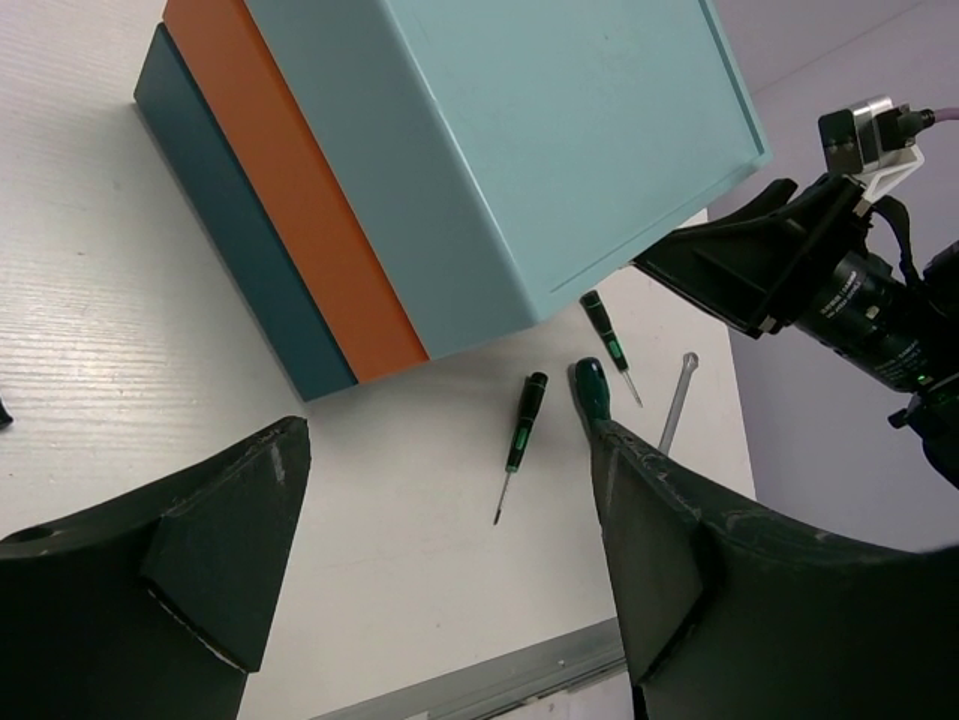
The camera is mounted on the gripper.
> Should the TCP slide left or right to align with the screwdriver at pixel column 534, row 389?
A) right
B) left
A)
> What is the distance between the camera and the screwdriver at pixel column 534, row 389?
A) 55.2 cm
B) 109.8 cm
A)
